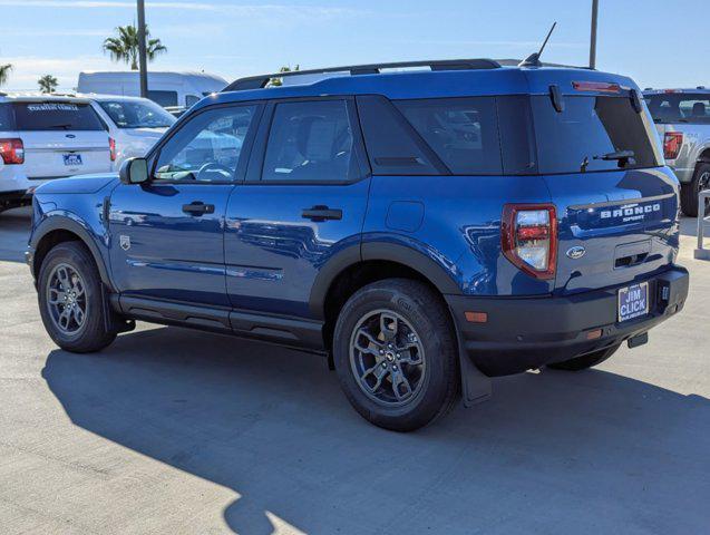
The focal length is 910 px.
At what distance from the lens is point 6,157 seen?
42.3 ft

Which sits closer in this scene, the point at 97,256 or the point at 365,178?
the point at 365,178

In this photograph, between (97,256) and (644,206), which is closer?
(644,206)

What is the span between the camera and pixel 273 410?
16.9ft

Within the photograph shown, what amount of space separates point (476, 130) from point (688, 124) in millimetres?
10922

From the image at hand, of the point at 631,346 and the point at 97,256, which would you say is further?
the point at 97,256

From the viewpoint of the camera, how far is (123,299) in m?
6.05

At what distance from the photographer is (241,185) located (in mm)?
5340

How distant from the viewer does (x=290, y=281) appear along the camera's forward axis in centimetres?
506

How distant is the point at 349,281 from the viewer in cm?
500

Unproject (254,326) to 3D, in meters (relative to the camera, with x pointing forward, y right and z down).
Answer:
(5.30, -0.58, 0.34)

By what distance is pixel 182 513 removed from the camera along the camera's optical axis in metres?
3.79

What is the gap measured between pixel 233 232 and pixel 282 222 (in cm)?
39

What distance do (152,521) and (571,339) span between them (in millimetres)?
2072

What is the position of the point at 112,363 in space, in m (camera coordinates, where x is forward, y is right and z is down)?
(6.15, -1.64, 0.65)

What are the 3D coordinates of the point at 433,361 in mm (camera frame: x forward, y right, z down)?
(4504, 386, 466)

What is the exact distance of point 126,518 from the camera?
374 centimetres

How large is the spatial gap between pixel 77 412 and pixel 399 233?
211 centimetres

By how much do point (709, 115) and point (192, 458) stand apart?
1213 cm

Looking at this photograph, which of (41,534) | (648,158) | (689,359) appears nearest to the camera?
(41,534)

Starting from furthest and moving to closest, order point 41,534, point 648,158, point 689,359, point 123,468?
point 689,359 → point 648,158 → point 123,468 → point 41,534

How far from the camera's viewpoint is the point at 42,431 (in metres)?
4.79

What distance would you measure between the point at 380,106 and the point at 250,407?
185cm
